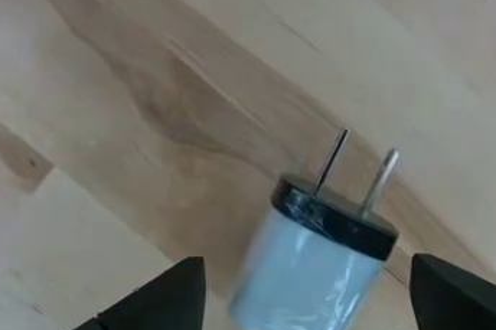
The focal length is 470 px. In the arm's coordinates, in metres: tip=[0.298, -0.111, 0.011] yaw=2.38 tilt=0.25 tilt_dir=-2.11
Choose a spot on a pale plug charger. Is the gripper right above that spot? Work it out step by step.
Pale plug charger: at (312, 277)
Going straight down, the gripper lands at: (320, 280)
Offset right in the image ≈ -0.001 m
Offset up in the image ≈ 0.001 m
Image right, in the arm's axes = (cos(yaw), sin(yaw)) = (cos(2.38), sin(2.38)) = (-0.724, 0.690)
Image up, in the arm's axes = (-sin(yaw), cos(yaw)) = (-0.690, -0.724)
Move = offset right × image right + offset up × image up = -0.001 × (-0.724, 0.690) + 0.001 × (-0.690, -0.724) = (0.000, -0.001) m
Goal = tip + move = (0.298, -0.111) + (0.000, -0.001) = (0.298, -0.112) m
Length of the move = √(0.000² + (-0.001)²) = 0.001 m
Lined up (within 0.02 m)? 0.001 < 0.02, so yes
